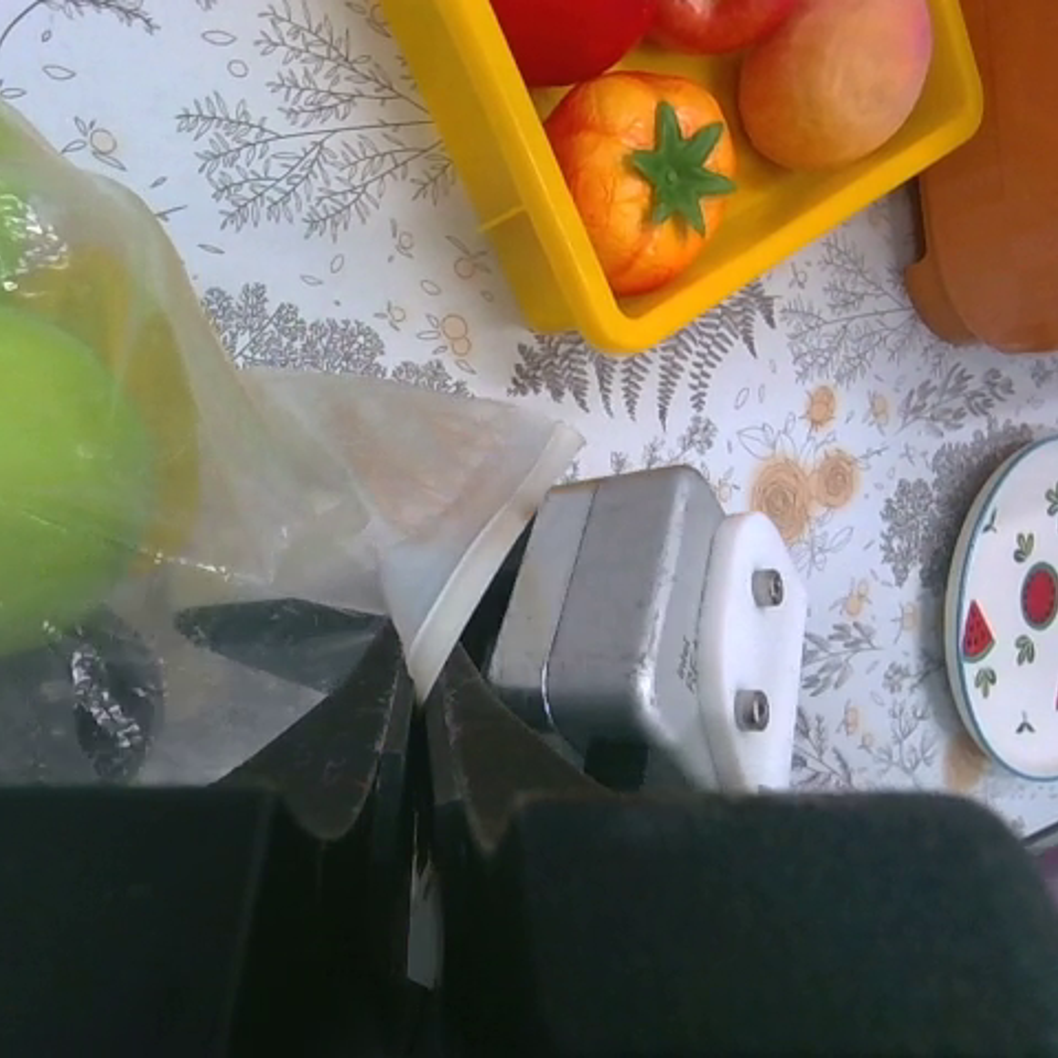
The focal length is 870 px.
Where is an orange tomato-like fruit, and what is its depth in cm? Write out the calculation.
Pixel: (644, 144)
Edges: (614, 72), (689, 261)
Span in pixels = sqrt((689 - 614)^2 + (261 - 72)^2) = 203 px
Physical span: about 7.0 cm
Depth = focal length * physical span / span in pixels = 870 * 7.0 / 203 = 30.0 cm
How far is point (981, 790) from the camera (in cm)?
51.4
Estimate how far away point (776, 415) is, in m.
0.42
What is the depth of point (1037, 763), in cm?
51.8
